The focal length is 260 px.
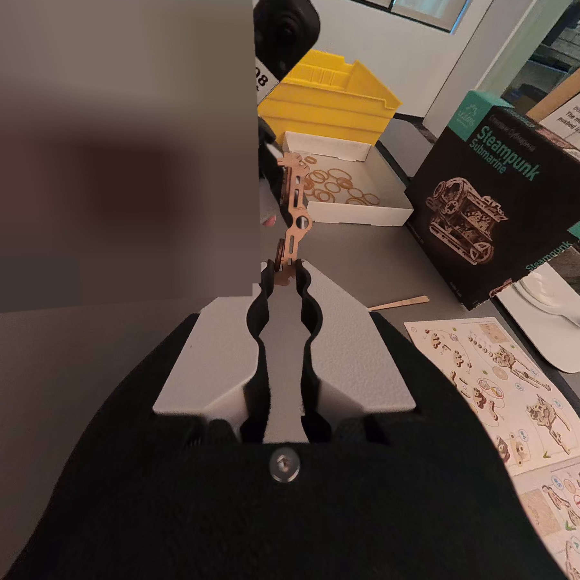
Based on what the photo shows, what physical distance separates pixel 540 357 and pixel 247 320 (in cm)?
40.2

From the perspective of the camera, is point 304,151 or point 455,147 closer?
point 455,147

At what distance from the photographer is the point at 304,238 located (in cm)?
34.3

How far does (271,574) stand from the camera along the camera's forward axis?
39 millimetres

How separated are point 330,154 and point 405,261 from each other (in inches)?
10.15

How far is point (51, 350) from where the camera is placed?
8.05 inches

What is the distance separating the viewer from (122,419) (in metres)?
0.062

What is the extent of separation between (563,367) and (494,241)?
177 millimetres

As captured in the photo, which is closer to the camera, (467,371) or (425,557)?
(425,557)

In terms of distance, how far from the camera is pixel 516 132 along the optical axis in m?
0.258

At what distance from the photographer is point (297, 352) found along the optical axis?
251 millimetres

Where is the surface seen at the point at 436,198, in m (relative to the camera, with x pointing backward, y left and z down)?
(-0.352, -0.201, -0.126)

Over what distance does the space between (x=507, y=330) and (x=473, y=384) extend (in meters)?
0.123

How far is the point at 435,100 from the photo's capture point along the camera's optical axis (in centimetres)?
285.2

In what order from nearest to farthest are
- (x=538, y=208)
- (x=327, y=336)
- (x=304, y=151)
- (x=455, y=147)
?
(x=327, y=336) → (x=538, y=208) → (x=455, y=147) → (x=304, y=151)

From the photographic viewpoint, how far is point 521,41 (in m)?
2.242

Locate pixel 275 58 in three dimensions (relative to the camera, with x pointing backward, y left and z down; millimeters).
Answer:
(-207, 12, -189)
